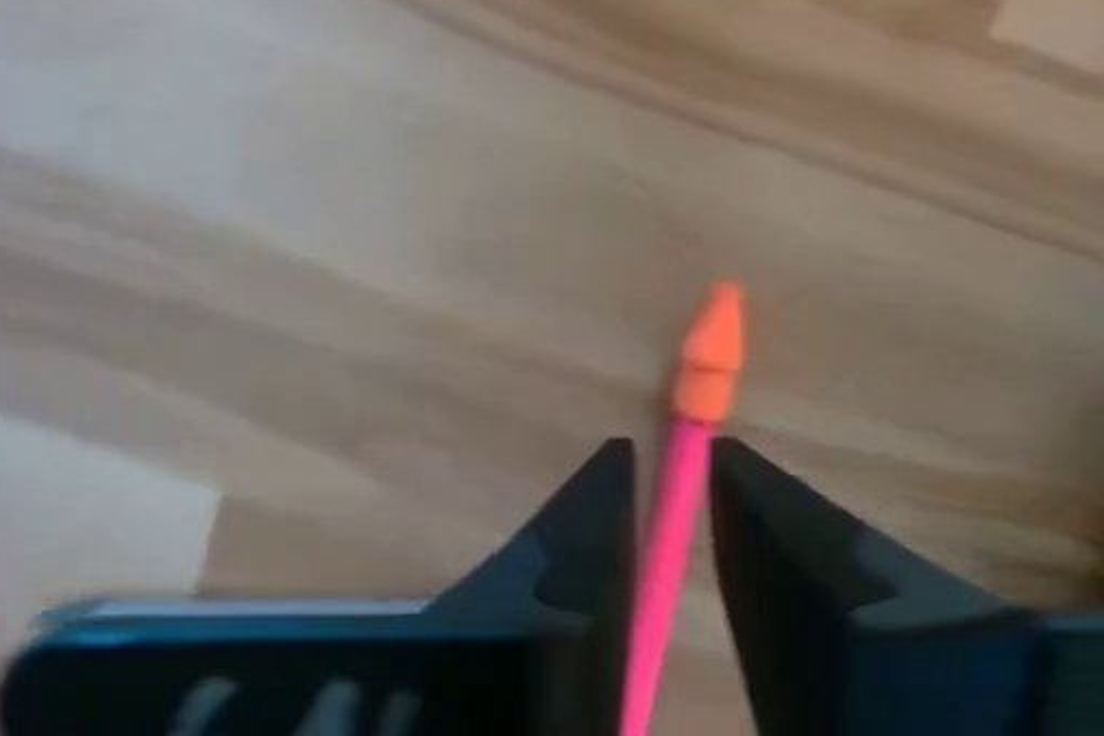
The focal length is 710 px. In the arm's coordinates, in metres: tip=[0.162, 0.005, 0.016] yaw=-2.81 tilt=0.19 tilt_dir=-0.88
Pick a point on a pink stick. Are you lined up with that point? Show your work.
Pink stick: at (689, 445)
Where the gripper would land: (676, 410)
Gap right in the picture ≈ 0.002 m
Gap up in the picture ≈ -0.007 m
Picture right, in the arm's axes = (cos(yaw), sin(yaw)) = (cos(-2.81), sin(-2.81)) = (-0.946, -0.326)
Picture up, in the arm's axes = (-sin(yaw), cos(yaw)) = (0.326, -0.946)
Move = gap right × picture right + gap up × picture up = 0.002 × (-0.946, -0.326) + (-0.007) × (0.326, -0.946) = (-0.004, 0.006) m
New position = tip + move = (0.162, 0.005) + (-0.004, 0.006) = (0.158, 0.011) m
Length of the move = √((-0.004)² + 0.006²) = 0.007 m
Lined up (within 0.02 m)? 0.007 < 0.02, so yes
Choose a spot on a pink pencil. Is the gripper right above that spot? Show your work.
Pink pencil: at (713, 347)
Where the gripper would land: (676, 410)
Gap right in the picture ≈ 0.006 m
Gap up in the picture ≈ 0.013 m
Picture right, in the arm's axes = (cos(yaw), sin(yaw)) = (cos(-2.81), sin(-2.81)) = (-0.946, -0.326)
Picture up, in the arm's axes = (-sin(yaw), cos(yaw)) = (0.326, -0.946)
Move = gap right × picture right + gap up × picture up = 0.006 × (-0.946, -0.326) + 0.013 × (0.326, -0.946) = (-0.001, -0.014) m
New position = tip + move = (0.162, 0.005) + (-0.001, -0.014) = (0.161, -0.009) m
Length of the move = √((-0.001)² + (-0.014)²) = 0.014 m
Lined up (within 0.02 m)? 0.014 < 0.02, so yes
